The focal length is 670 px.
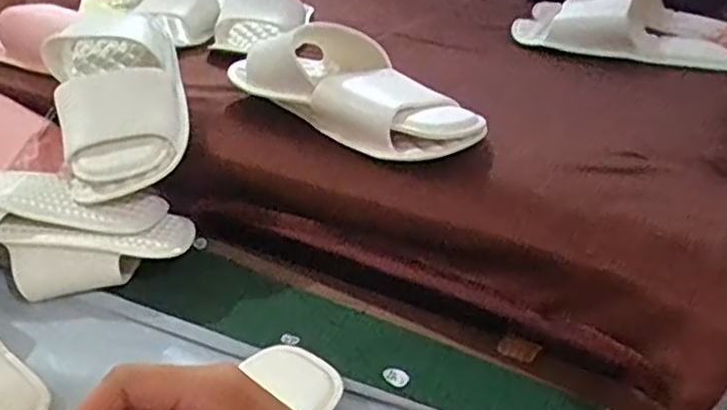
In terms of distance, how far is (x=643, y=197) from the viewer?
0.46 meters

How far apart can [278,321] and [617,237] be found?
0.25 metres

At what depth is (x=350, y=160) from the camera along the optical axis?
53.1 centimetres

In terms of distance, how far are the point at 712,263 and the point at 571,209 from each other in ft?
0.31

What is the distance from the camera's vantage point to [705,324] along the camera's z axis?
1.311 feet

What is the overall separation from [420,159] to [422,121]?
29 mm

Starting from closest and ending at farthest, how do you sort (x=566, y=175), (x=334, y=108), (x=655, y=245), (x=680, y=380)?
(x=680, y=380) < (x=655, y=245) < (x=566, y=175) < (x=334, y=108)

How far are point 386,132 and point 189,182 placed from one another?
215 millimetres

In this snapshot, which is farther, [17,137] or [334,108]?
[17,137]

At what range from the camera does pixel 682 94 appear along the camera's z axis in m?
0.75

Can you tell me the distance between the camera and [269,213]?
548mm

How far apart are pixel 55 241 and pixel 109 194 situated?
5.2 centimetres

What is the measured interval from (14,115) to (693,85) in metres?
0.71

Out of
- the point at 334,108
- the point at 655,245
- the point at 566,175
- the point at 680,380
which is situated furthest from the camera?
the point at 334,108

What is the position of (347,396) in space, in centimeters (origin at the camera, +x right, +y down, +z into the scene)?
(-1.0, 12.6, 44.1)

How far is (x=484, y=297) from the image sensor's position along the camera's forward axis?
0.46m

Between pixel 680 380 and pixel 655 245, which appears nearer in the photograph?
pixel 680 380

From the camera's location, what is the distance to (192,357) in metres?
0.48

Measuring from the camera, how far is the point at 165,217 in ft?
1.86

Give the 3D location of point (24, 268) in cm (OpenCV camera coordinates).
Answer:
(-25.7, 4.8, 51.4)

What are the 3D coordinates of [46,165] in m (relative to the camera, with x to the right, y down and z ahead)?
(-0.312, -0.039, 0.667)

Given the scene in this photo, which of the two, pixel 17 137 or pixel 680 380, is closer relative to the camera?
pixel 680 380

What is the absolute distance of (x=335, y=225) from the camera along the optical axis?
52.7 centimetres
